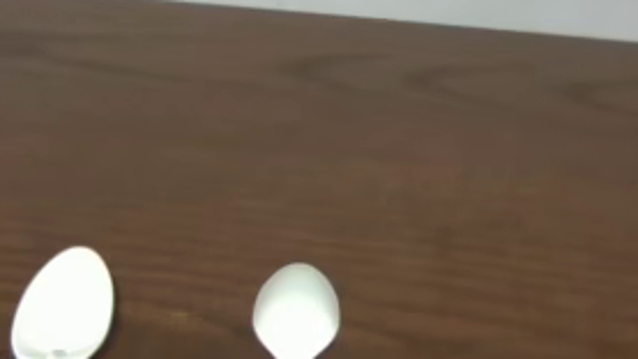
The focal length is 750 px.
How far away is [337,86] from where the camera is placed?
508 mm

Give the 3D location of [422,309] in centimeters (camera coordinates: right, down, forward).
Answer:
(4.8, 5.9, 34.1)

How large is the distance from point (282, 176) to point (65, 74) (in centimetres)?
17.8

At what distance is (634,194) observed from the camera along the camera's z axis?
0.423 m

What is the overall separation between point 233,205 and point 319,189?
0.047 metres

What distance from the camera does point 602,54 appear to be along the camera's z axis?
580 millimetres

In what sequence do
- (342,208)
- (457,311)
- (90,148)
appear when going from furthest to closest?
(90,148)
(342,208)
(457,311)

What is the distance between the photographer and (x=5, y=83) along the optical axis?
19.25 inches

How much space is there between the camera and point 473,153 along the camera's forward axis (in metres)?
0.451

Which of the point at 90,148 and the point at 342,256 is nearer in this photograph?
the point at 342,256

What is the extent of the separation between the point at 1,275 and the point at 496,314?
0.222 meters

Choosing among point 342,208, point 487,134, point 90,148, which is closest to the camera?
point 342,208

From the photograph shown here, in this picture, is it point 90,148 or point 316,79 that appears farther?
point 316,79

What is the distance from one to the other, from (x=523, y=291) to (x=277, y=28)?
0.311m

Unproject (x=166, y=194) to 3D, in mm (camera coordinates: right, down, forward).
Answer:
(-78, 7, 402)

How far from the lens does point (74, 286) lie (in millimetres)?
328

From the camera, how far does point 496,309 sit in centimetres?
34.2

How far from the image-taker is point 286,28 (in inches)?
22.86

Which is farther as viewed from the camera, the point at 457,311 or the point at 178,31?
the point at 178,31

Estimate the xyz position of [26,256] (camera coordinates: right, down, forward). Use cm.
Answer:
(-13.2, 3.5, 35.8)

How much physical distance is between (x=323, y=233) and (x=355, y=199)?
0.035 metres

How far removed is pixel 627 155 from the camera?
1.503 ft

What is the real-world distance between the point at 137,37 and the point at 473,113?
24.9 cm
